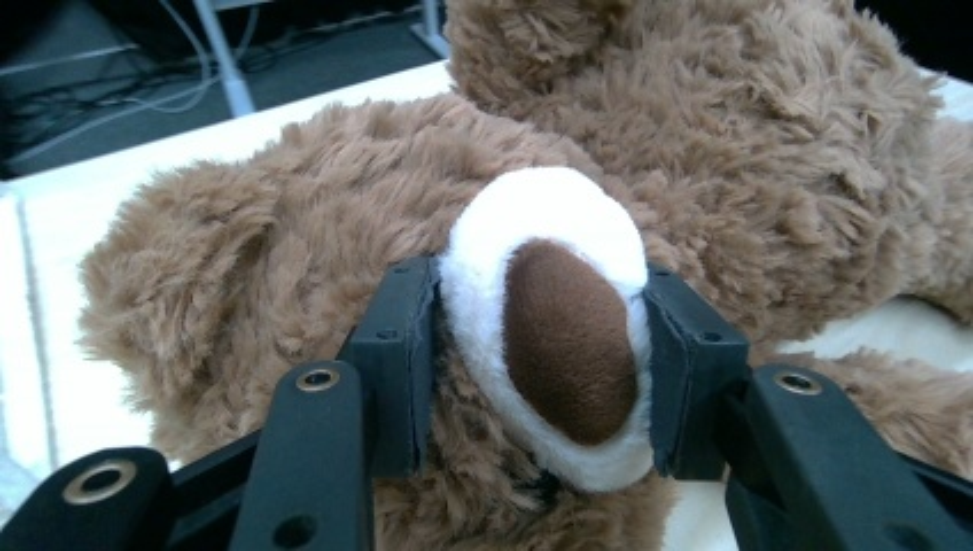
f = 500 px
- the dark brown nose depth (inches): 3.4
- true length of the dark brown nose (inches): 1.3
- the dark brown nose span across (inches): 0.8
